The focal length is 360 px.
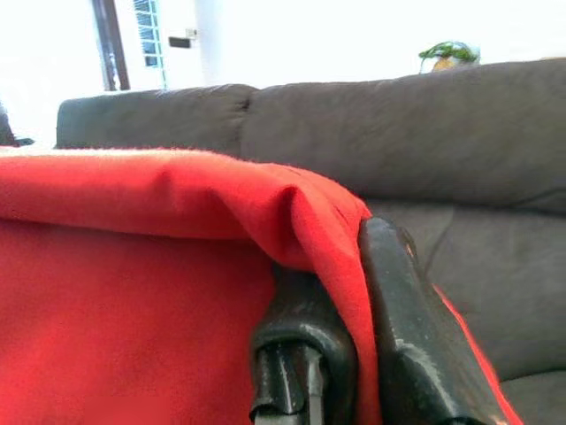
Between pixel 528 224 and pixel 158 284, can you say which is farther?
pixel 528 224

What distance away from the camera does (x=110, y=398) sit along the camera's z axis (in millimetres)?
92

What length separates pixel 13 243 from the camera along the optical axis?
0.100 metres

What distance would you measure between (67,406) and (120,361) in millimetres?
17

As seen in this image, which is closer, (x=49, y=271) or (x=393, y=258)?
(x=393, y=258)

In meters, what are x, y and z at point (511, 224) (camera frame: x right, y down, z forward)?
(0.322, 0.020, 0.493)

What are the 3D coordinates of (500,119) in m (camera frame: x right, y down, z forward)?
(0.292, -0.121, 0.470)

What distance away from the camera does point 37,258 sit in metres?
0.101

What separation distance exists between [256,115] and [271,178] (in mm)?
635

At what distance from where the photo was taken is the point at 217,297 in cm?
8.9

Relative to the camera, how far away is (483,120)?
0.478 metres

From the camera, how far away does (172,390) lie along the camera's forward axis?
0.088 meters

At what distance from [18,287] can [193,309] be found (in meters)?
0.054

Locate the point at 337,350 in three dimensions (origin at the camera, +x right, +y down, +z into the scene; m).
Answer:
(0.009, 0.021, 0.054)

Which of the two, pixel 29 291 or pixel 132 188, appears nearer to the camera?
pixel 132 188

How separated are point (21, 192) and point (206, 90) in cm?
74.4

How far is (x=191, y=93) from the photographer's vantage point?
78.1 centimetres

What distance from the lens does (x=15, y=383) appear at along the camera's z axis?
0.096m

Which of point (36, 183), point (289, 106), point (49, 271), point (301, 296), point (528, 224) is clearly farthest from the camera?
point (289, 106)

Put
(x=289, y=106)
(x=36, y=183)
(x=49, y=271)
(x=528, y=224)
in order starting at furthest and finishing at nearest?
(x=289, y=106)
(x=528, y=224)
(x=49, y=271)
(x=36, y=183)

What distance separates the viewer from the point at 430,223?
539mm
